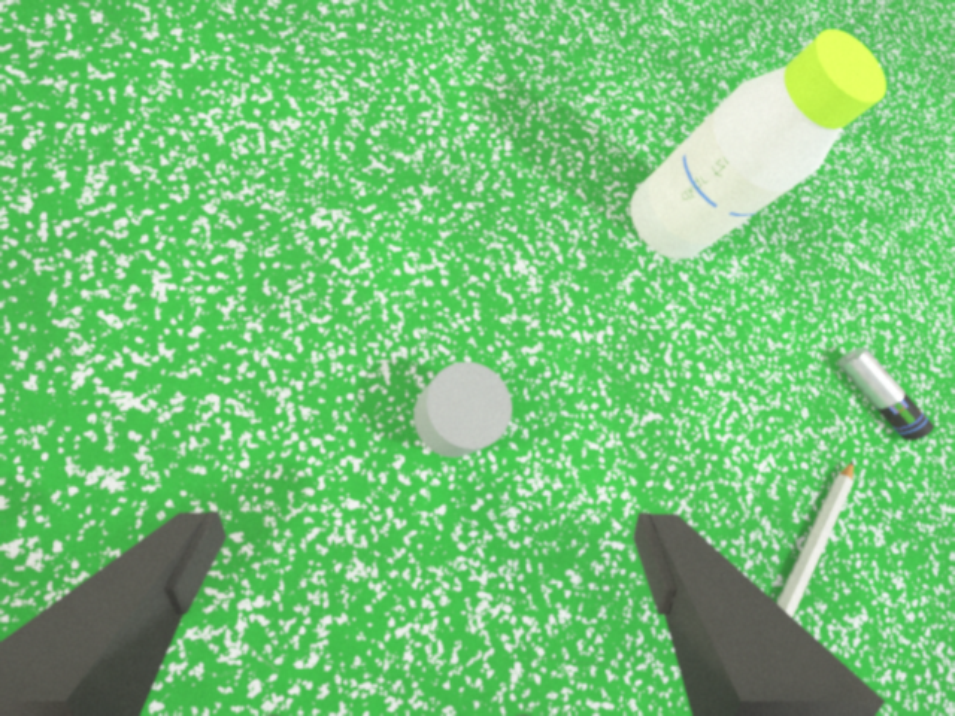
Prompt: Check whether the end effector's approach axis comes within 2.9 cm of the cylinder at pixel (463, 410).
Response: Yep

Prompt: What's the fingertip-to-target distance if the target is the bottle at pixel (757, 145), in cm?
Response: 17.8 cm

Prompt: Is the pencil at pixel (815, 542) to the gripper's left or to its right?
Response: Right

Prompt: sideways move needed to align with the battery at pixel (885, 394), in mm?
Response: Right: 211 mm

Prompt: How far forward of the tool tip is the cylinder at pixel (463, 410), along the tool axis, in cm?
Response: 5.9 cm

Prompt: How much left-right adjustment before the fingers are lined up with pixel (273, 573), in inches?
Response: Left: 2.1 in

